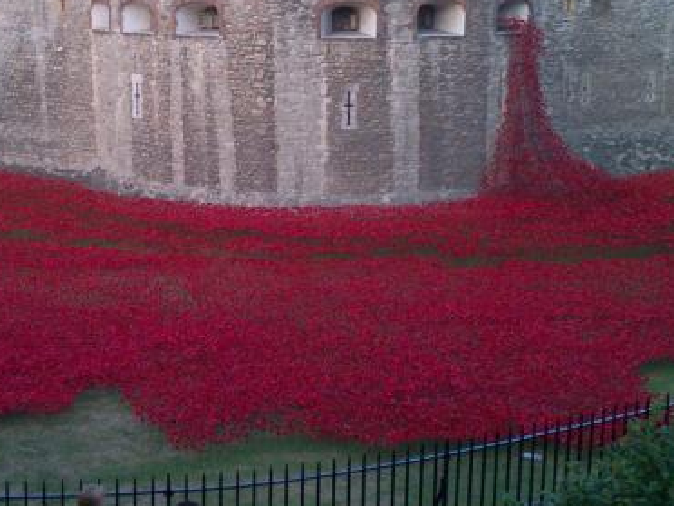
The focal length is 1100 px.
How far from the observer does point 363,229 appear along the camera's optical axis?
21016mm

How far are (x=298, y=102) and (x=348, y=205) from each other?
239 centimetres

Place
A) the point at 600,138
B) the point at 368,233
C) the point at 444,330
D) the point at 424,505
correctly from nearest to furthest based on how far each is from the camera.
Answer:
the point at 424,505
the point at 444,330
the point at 368,233
the point at 600,138

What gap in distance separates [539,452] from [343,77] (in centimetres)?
1216

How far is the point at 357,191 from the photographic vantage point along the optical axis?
23.1 metres

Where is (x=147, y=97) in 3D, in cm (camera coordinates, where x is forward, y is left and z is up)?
(2372, 412, 340)

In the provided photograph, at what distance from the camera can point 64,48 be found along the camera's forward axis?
25.5 metres

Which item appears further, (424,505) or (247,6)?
(247,6)

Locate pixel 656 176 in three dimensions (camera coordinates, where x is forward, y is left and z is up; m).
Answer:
(26.92, -7.52, 1.83)

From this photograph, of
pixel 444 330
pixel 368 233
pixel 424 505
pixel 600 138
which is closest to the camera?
pixel 424 505

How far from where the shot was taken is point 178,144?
2362 centimetres

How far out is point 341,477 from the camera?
11.4m

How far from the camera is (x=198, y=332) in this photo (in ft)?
48.1

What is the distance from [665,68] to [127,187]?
1357 cm

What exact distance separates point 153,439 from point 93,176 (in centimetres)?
1455

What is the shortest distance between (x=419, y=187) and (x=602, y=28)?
20.9 feet

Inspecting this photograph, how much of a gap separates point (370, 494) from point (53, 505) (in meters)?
3.10

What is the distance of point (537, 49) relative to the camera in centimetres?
2402

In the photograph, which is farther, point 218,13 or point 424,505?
point 218,13

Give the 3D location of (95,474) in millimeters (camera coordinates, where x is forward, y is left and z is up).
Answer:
(11338, 2489, -2275)

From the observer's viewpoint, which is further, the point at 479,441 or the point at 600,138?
the point at 600,138

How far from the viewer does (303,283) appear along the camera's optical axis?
56.7 feet

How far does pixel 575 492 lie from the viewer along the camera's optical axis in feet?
23.5
